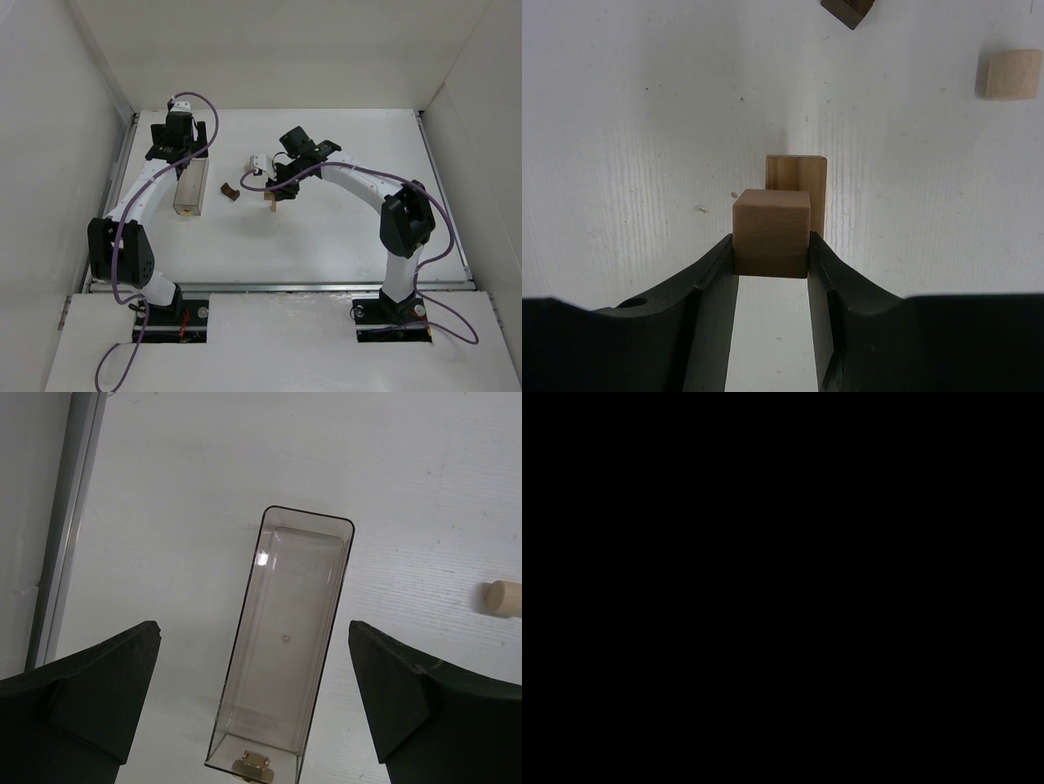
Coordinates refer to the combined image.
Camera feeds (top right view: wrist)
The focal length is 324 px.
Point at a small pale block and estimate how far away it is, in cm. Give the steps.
Location: (1009, 74)
Opposite edges: (1012, 99), (1014, 50)
Size in the image = √((1014 - 1012)² + (99 - 50)²) = 49 px
Actual size ≈ 3.1 cm
Distance from the camera = focal length × actual size / size in the image = 324 × 3.1 / 49 = 20.5 cm
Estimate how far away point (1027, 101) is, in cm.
24.0
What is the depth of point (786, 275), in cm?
13.4
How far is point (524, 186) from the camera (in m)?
0.239
